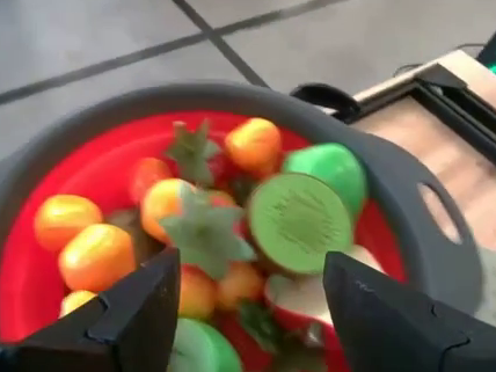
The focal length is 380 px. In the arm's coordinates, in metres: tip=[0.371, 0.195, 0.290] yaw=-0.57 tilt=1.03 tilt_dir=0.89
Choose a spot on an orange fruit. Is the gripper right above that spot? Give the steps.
Orange fruit: pixel (96, 255)
Spot straight below the gripper: (221, 333)
Error right in the picture ≈ -0.053 m
Error up in the picture ≈ 0.025 m
Picture right, in the arm's axes = (cos(yaw), sin(yaw)) = (cos(-0.57), sin(-0.57)) = (0.842, -0.540)
Picture up, in the arm's axes = (-sin(yaw), cos(yaw)) = (0.540, 0.842)
Move = error right * picture right + error up * picture up = -0.053 * (0.842, -0.540) + 0.025 * (0.540, 0.842) = (-0.031, 0.050) m
Goal = tip + move = (0.371, 0.195) + (-0.031, 0.050) = (0.340, 0.245) m
Distance to move = sqrt((-0.031)^2 + 0.050^2) = 0.059 m
Lined up (within 0.02 m)? 0.059 >= 0.02, so no
